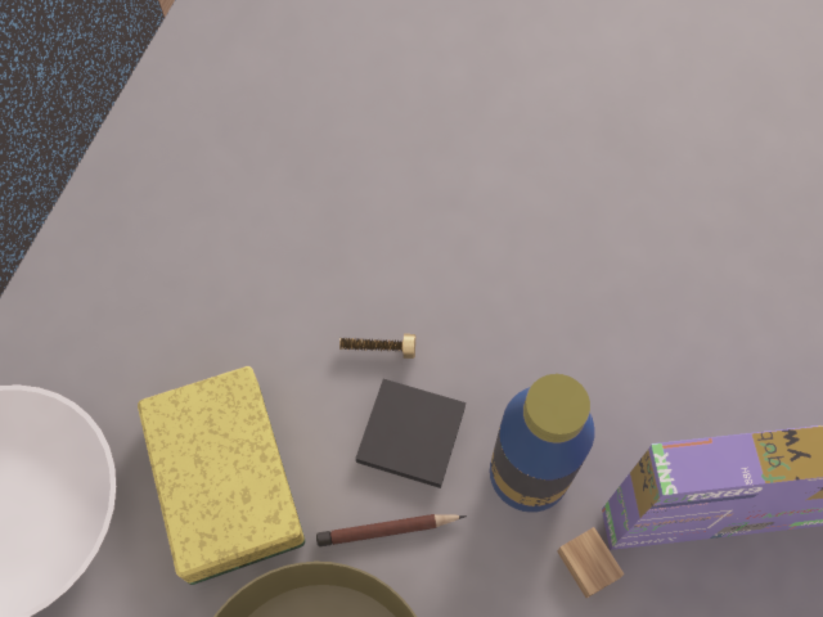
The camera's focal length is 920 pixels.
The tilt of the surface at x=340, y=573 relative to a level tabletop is 83°.
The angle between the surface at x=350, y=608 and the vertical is 90°.
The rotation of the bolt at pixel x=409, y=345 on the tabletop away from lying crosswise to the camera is 3°.
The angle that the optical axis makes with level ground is 64°.
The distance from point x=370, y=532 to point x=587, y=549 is 11.9 cm.
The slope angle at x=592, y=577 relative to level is 0°.
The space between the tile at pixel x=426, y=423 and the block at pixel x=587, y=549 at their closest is 7.4 cm.
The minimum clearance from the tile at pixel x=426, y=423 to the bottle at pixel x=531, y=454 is 2.3 cm.
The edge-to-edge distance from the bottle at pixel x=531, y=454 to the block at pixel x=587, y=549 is 2.2 cm.
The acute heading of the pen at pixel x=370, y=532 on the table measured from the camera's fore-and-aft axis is 81°.
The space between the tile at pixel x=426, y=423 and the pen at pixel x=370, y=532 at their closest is 1.6 cm.
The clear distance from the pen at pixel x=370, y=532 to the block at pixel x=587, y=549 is 5.3 cm.
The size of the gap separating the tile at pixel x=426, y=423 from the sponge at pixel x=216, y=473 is 4.1 cm.
